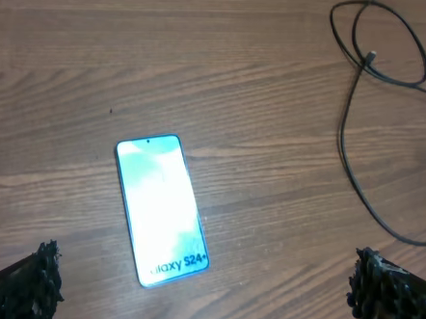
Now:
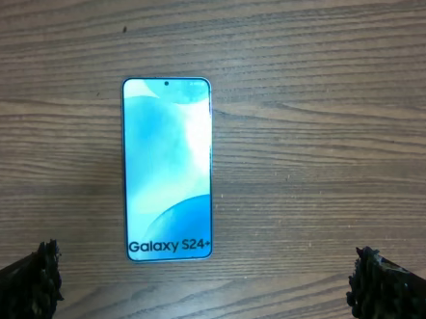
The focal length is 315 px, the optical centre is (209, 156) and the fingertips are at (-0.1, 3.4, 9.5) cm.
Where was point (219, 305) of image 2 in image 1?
[226, 314]
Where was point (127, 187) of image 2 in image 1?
[130, 225]
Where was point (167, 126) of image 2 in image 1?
[155, 171]
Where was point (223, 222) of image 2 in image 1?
[212, 239]
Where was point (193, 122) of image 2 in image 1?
[172, 166]
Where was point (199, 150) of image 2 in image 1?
[182, 186]
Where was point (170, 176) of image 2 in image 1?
[164, 208]
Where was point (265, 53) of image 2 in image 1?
[210, 114]
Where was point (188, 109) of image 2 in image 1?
[167, 157]
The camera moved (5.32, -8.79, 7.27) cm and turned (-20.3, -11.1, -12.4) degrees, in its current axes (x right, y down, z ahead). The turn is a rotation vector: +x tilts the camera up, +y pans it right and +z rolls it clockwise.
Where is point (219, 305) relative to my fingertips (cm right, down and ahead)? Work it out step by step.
Match in image 1: (226, 314)
Lens distortion: small
With the camera's turn undone = (226, 314) rotated by (20.3, 11.1, 12.4) degrees = (263, 199)
Parallax in y = 199 - 305 = -106 px
Pixels from centre = 199 - 156 = 43 px
Depth = (focal length × move down - pixels from centre × move ahead) / parallax = (315 × (-8.79) - 43 × 7.27) / (-106) = (-2768.85 - 312.61) / (-106) = -3081.46 / (-106) = 29.1 cm
Right of the camera = (x - centre x) × depth / focal length = (219 - 209) × 29.1 / 315 = 0.9 cm
Down from the camera = (y - centre y) × depth / focal length = (305 - 156) × 29.1 / 315 = 13.8 cm
From the fingertips = (right, down, depth) - fingertips = (0.9, 13.8, 29.1) - (-0.1, 3.4, 9.5) = (1.0, 10.4, 19.6) cm
Is that point where the fingertips would close? no
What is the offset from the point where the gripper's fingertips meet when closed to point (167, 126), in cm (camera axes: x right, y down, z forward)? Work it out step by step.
Match in image 1: (155, 171)
Lens distortion: small
With the camera's turn undone = (155, 171) rotated by (20.3, 11.1, 12.4) degrees = (226, 51)
Parallax in y = 51 - 126 = -75 px
Pixels from centre = 51 - 156 = -105 px
Depth = (focal length × move down - pixels from centre × move ahead) / parallax = (315 × (-8.79) - (-105) × 7.27) / (-75) = (-2768.85 - (-763.35)) / (-75) = -2005.5 / (-75) = 26.7 cm
Right of the camera = (x - centre x) × depth / focal length = (167 - 209) × 26.7 / 315 = -3.6 cm
Down from the camera = (y - centre y) × depth / focal length = (126 - 156) × 26.7 / 315 = -2.5 cm
From the fingertips = (right, down, depth) - fingertips = (-3.6, -2.5, 26.7) - (-0.1, 3.4, 9.5) = (-3.5, -5.9, 17.2) cm
Is that point where the fingertips would close? no
